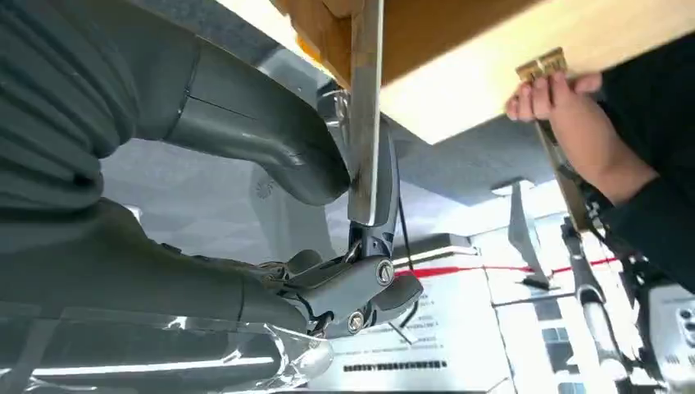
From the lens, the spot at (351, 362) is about 5.55 meters away.
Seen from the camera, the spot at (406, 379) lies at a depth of 4.96 meters.
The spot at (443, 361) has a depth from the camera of 4.71 meters.
